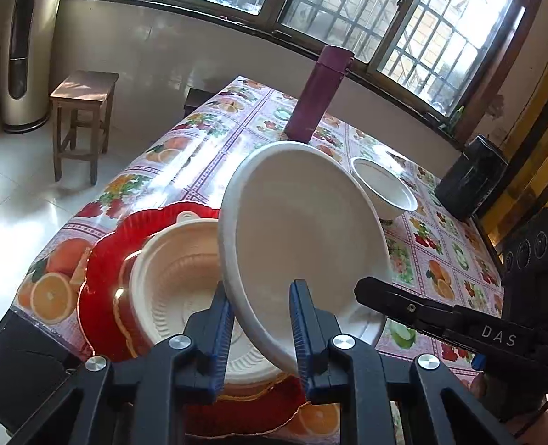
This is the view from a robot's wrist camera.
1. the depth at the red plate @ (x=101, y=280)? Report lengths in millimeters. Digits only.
173
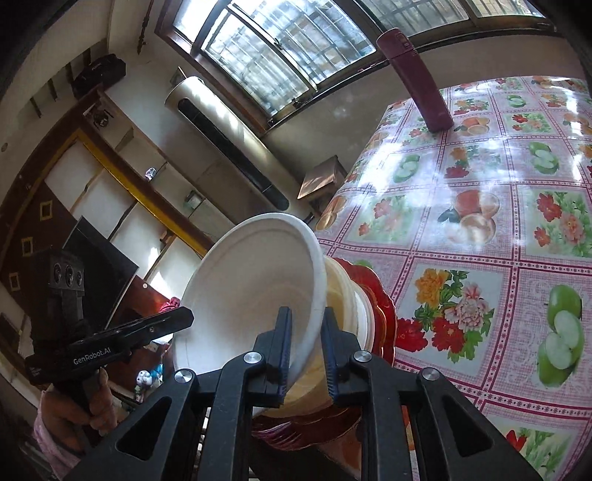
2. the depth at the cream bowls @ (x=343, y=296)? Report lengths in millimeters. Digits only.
145
